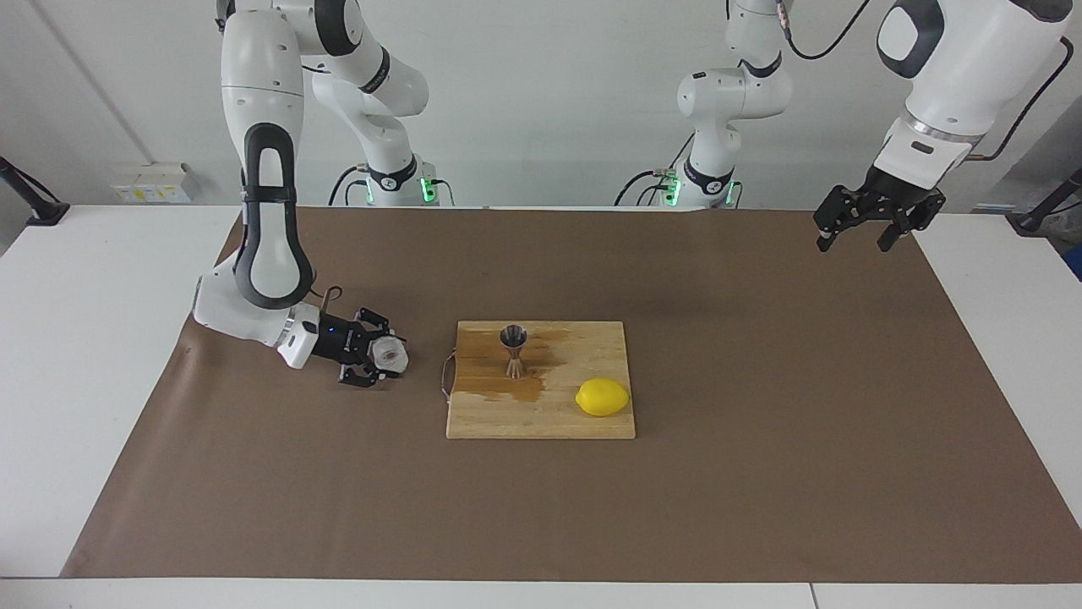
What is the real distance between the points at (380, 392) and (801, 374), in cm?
79.6
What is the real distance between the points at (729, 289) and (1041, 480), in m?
0.60
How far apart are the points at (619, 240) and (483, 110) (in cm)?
83.1
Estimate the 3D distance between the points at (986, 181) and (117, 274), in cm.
284.2
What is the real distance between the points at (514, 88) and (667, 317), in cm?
100.6
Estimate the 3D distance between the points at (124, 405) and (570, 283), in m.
0.86
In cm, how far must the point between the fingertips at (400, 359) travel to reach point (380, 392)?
7.2
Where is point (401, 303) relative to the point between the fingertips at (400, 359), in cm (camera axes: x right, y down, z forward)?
-2.0, -10.7, 8.0
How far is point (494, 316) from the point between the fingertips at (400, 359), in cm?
20.5
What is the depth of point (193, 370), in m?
0.97
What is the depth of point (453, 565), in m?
0.79
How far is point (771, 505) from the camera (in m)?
0.85
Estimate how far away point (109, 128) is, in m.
1.74
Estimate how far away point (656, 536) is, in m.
0.82
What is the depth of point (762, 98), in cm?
111.3
